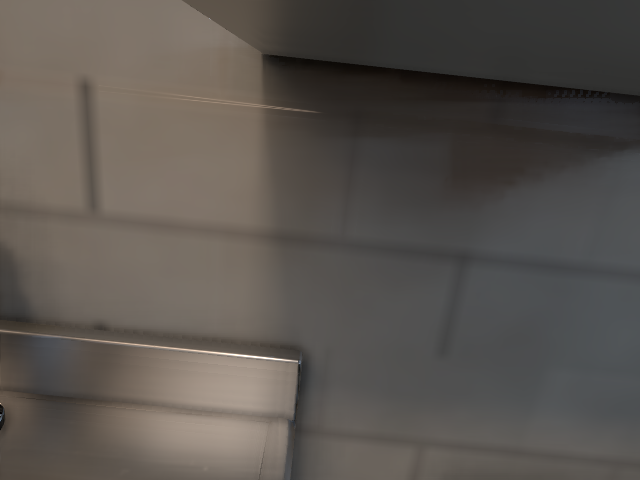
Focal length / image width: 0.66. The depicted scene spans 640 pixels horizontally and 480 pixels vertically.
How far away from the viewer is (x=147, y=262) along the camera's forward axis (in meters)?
0.271

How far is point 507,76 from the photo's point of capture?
0.206 metres

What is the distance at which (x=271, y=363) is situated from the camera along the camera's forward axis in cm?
27.7

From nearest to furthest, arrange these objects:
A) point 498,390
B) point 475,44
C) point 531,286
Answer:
1. point 475,44
2. point 531,286
3. point 498,390

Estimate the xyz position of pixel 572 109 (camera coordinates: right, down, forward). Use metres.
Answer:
(0.139, -0.072, 0.236)

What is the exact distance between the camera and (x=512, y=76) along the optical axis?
20.3cm

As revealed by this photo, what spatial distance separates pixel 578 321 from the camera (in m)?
0.277

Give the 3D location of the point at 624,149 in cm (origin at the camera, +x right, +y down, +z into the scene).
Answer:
(17.2, -5.1, 24.2)

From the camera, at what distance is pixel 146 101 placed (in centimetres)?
24.0

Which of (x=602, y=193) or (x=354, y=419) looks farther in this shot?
(x=354, y=419)

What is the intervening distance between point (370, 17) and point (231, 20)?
4.8cm

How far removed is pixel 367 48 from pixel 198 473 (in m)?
0.237

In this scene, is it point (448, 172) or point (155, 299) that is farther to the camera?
point (155, 299)

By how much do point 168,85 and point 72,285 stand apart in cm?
14.3

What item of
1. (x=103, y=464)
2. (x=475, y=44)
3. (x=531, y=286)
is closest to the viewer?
(x=475, y=44)

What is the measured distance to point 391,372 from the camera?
29.2cm

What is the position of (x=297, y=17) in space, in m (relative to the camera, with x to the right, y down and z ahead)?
(-0.006, -0.056, 0.109)

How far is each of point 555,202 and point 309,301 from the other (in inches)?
6.29

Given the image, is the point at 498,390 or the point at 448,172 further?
the point at 498,390

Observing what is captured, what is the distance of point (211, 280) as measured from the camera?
27.4 centimetres

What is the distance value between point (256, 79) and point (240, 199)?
0.068 metres

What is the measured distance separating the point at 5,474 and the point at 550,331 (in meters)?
0.330

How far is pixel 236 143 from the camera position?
9.69 inches
